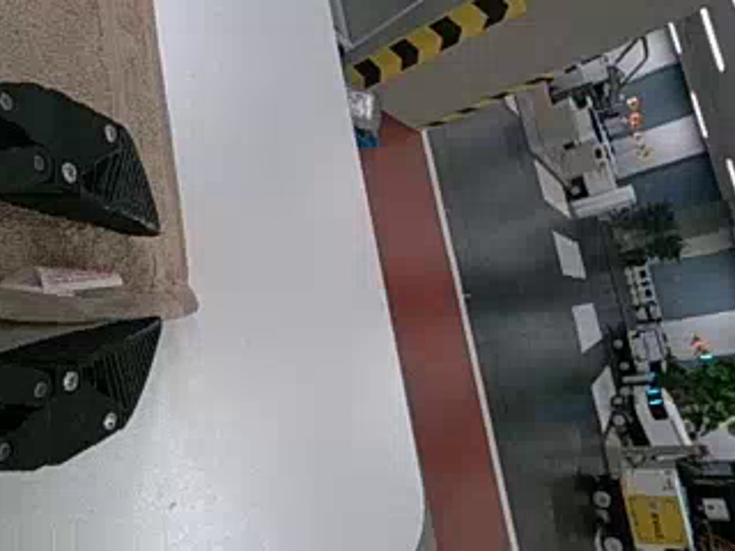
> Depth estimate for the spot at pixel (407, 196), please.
2719 mm
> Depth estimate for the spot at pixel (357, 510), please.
307 mm
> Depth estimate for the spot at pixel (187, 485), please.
212 mm
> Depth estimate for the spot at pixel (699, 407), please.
7544 mm
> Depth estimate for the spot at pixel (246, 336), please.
264 mm
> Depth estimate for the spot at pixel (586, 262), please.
8181 mm
